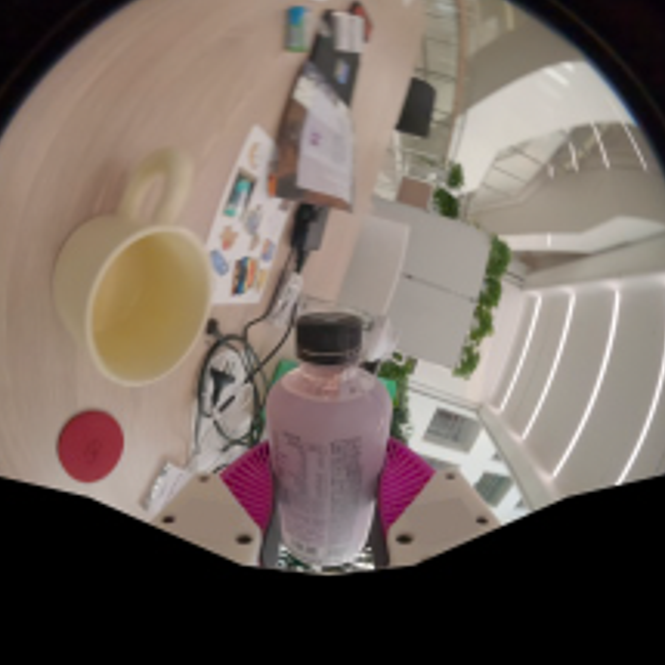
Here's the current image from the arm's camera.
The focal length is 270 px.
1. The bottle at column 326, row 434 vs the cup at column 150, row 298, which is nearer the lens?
bottle
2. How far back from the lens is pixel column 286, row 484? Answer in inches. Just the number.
4.1
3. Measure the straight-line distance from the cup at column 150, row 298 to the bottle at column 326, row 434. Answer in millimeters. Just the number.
163
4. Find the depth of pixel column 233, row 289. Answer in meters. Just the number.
0.329
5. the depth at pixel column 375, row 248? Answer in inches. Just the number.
37.0
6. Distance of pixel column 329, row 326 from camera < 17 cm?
yes
